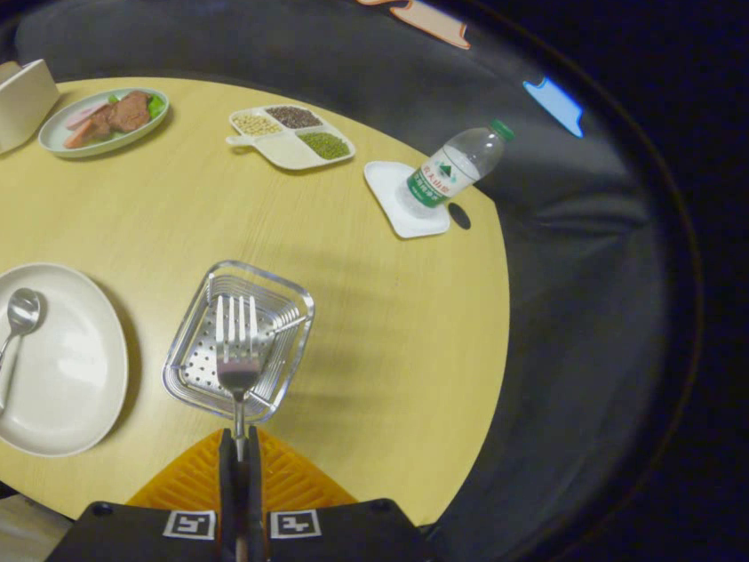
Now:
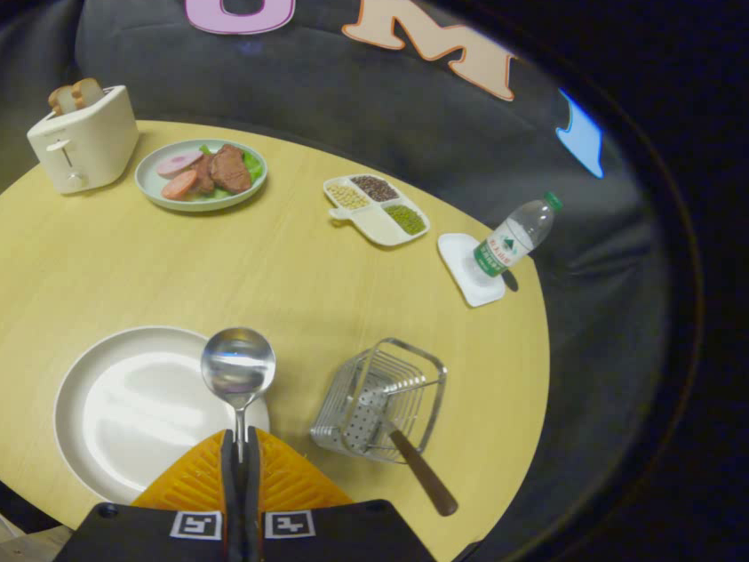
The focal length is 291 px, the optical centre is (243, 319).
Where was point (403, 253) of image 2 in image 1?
[316, 178]
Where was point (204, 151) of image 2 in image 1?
[111, 100]
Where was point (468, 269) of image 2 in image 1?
[401, 199]
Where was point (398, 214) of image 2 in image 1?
[316, 140]
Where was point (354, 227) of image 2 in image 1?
[258, 153]
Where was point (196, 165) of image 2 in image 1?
[98, 114]
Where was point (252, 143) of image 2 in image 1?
[165, 87]
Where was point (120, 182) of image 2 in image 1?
[31, 141]
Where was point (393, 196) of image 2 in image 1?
[314, 123]
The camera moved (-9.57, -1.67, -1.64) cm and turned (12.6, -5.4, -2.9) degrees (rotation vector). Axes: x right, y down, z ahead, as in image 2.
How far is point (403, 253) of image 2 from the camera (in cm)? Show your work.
Same point in image 1: (316, 178)
Lens distortion: too large to triangulate
Estimated depth: about 35.8 cm
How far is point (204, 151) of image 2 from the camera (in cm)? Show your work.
Same point in image 1: (111, 100)
Lens distortion: too large to triangulate
Estimated depth: about 41.8 cm
